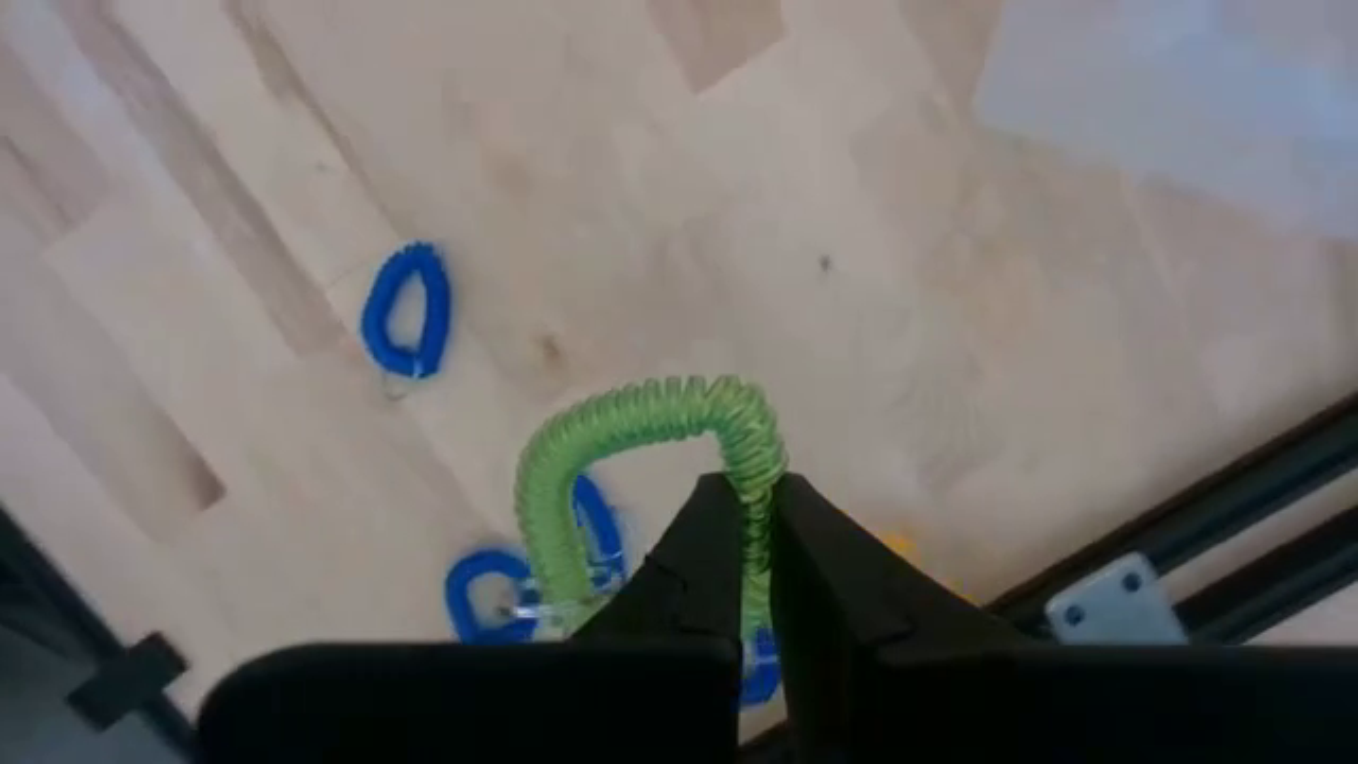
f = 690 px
- the blue keychain at (416, 264) actual length (cm): 6
- width of the blue keychain at (416, 264) (cm): 4
